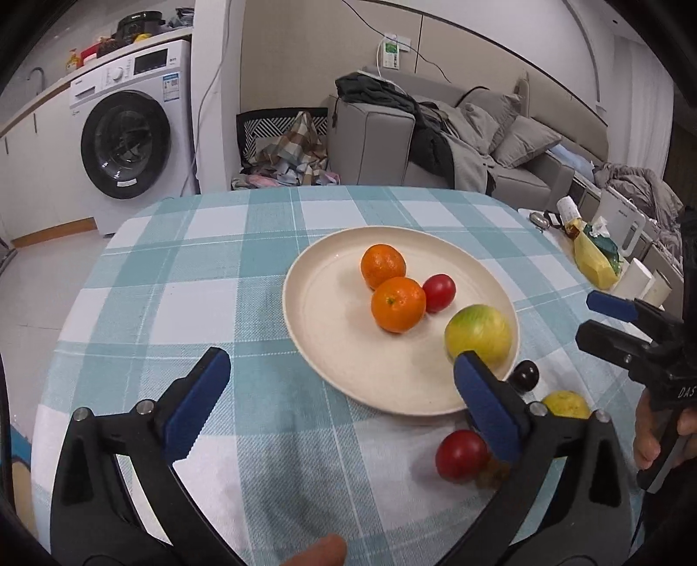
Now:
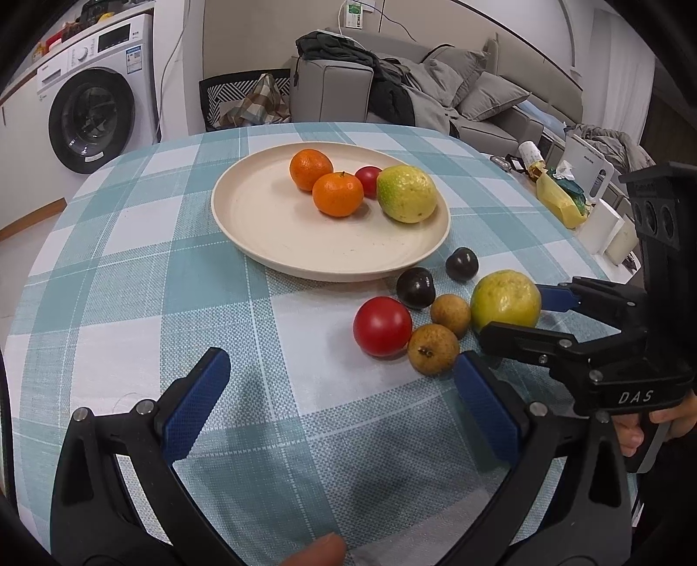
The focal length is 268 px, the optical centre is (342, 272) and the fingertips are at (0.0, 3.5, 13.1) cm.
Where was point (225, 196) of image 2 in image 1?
[293, 294]
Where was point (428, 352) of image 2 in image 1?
[500, 474]
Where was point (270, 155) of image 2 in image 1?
[336, 241]
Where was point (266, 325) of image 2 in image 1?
[352, 455]
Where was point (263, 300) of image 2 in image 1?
[346, 426]
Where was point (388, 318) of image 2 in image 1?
[466, 448]
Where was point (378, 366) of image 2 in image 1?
[456, 488]
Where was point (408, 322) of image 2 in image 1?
[484, 449]
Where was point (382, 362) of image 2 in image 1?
[459, 485]
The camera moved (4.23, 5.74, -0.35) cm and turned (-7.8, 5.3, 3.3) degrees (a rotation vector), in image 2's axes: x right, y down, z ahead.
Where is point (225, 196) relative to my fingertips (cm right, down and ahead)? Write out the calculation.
Same point in image 1: (293, 294)
Lens distortion: too large to triangulate
Depth ≈ 20.2 cm
Right of the camera ≈ -9.8 cm
Down from the camera ≈ -6.4 cm
Offset = (right, down, depth) − fingertips = (-9.8, -6.4, 20.2) − (0.0, 3.5, 13.1) = (-9.8, -9.9, 7.1) cm
Would the fingertips close on that exact spot? no
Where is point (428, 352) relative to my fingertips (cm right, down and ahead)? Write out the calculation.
Same point in image 1: (500, 474)
Lens distortion: too large to triangulate
Depth ≈ 13.1 cm
Right of the camera ≈ 4.5 cm
Down from the camera ≈ 4.1 cm
Offset = (right, down, depth) − fingertips = (4.5, 4.1, 13.1) − (0.0, 3.5, 13.1) = (4.5, 0.6, 0.0) cm
Would the fingertips close on that exact spot? maybe
